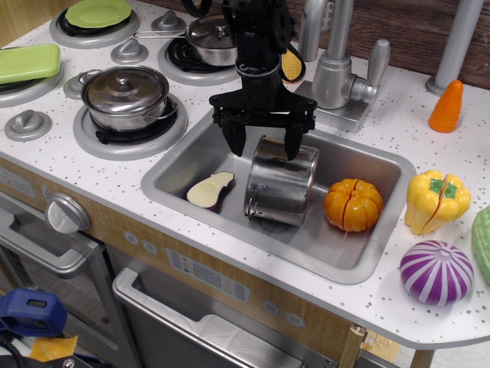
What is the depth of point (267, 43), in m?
0.37
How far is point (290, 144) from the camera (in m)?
0.46
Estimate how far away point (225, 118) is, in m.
0.45
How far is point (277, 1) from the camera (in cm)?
34.6
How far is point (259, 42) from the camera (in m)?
0.38
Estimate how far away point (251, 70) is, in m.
0.40
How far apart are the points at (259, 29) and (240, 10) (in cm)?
2.6
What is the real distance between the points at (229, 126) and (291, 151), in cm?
6.6
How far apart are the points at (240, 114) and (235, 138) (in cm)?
2.5
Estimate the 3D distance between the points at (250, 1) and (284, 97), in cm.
12.4
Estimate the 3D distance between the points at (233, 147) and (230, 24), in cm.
13.5
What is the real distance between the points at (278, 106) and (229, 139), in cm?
6.6
